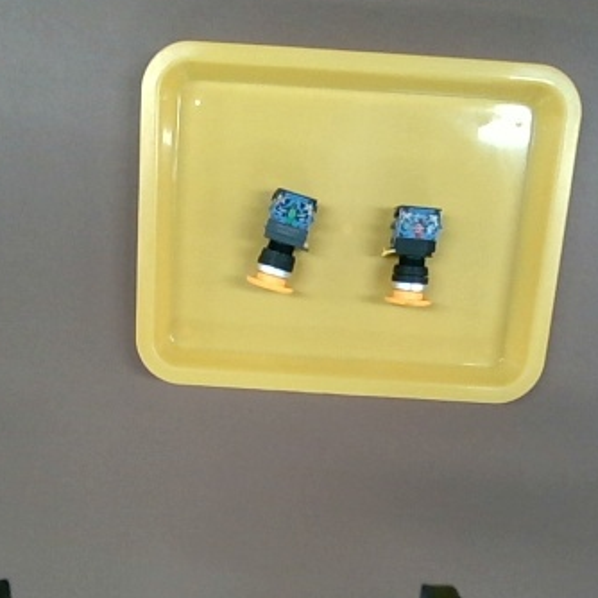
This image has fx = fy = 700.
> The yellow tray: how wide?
33.3 cm
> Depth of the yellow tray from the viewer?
55.0 cm
